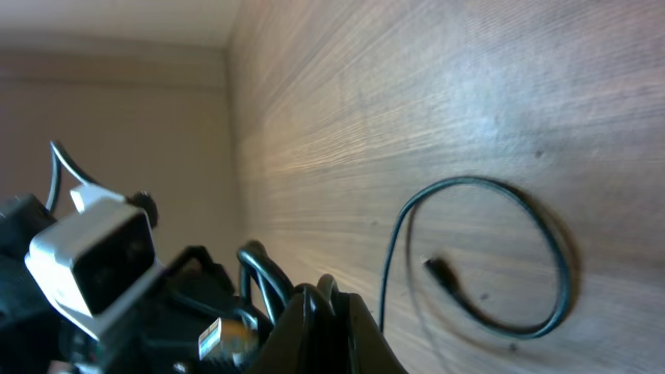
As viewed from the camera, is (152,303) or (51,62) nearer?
(152,303)

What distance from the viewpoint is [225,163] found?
0.93m

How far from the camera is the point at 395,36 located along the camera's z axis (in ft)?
0.95

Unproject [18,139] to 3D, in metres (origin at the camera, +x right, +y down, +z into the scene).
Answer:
(-0.696, -0.104, 0.746)

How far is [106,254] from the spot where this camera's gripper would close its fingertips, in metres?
0.12

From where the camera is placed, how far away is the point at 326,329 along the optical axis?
8.4 cm

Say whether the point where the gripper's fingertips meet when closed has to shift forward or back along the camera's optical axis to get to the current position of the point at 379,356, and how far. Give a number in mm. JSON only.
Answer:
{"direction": "back", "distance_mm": 35}

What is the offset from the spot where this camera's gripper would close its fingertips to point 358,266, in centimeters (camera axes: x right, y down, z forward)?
(3.5, 5.7, 29.1)

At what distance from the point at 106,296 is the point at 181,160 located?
78.3cm

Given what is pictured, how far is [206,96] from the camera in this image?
91.5 cm

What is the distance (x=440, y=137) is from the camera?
0.26m

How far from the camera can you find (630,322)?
15.9 cm

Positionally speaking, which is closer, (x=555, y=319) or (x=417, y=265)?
(x=555, y=319)

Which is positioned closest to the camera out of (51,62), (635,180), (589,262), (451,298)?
(635,180)

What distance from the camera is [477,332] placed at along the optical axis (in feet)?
0.79

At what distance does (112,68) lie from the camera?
0.82 m

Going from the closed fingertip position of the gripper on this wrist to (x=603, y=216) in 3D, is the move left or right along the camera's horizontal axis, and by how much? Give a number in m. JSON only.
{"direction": "right", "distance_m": 0.136}

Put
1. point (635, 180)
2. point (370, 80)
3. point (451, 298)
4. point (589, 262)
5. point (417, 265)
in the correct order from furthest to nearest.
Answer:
1. point (370, 80)
2. point (417, 265)
3. point (451, 298)
4. point (589, 262)
5. point (635, 180)

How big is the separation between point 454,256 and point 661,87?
154mm

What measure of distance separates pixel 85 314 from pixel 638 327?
262 millimetres

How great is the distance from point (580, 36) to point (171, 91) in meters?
0.91

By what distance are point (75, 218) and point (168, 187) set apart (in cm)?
77.2

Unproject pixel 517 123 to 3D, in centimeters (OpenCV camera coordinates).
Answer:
(11.3, -3.8, 20.0)

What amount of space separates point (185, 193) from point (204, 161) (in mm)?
99

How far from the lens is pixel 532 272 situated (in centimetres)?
20.0

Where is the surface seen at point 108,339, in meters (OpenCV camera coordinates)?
(-0.110, 0.076, 0.167)

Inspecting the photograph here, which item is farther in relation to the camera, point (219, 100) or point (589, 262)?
point (219, 100)
